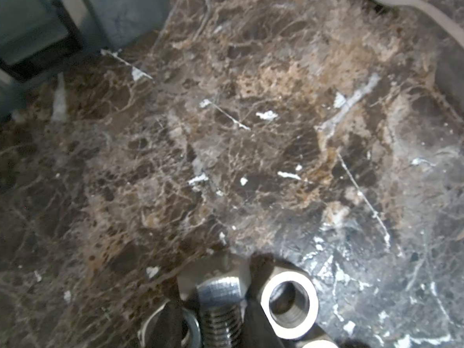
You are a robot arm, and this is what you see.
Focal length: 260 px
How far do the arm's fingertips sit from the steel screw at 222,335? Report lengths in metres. 0.007 metres.
